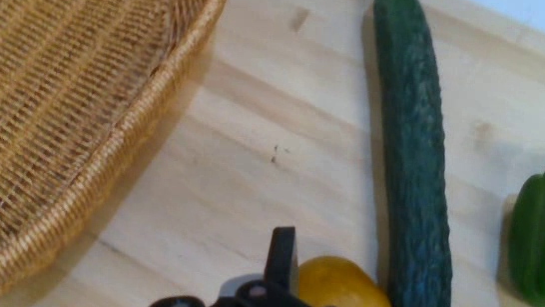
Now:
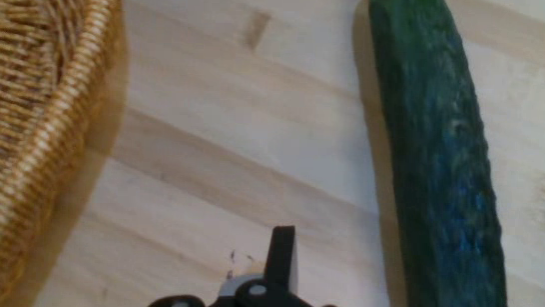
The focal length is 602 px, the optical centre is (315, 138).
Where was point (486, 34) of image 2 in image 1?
[448, 35]
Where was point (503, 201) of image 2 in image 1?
[450, 133]
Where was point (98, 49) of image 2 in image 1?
[221, 0]
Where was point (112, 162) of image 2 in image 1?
[203, 88]
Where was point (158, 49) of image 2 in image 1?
[235, 25]
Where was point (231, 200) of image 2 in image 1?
[277, 116]
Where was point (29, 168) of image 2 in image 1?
[183, 54]
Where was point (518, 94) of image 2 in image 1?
[465, 72]
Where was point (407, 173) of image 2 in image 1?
[390, 100]
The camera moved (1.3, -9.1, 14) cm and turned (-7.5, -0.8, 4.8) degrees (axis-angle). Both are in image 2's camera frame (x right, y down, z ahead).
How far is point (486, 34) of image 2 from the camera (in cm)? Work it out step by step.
Match in image 1: (448, 35)
Lens distortion: small
Without the rotation = (448, 35) rotated by (7.5, 0.8, -4.8) degrees = (449, -61)
Shift in y = -61 - 34 = -95 px
Pixels from centre = -61 - 138 = -199 px
Depth = (focal length · move down - pixels from centre · move ahead) / shift = (602 · (-9.1) - (-199) · 14) / (-95) = (-5478.2 - (-2786)) / (-95) = -2692.2 / (-95) = 28.3 cm
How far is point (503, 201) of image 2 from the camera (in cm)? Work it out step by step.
Match in image 1: (450, 133)
Lens distortion: small
Without the rotation = (450, 133) rotated by (7.5, 0.8, -4.8) degrees = (456, 42)
Shift in y = 42 - 201 = -159 px
Pixels from centre = 42 - 138 = -96 px
Depth = (focal length · move down - pixels from centre · move ahead) / shift = (602 · (-9.1) - (-96) · 14) / (-159) = (-5478.2 - (-1344)) / (-159) = -4134.2 / (-159) = 26.0 cm
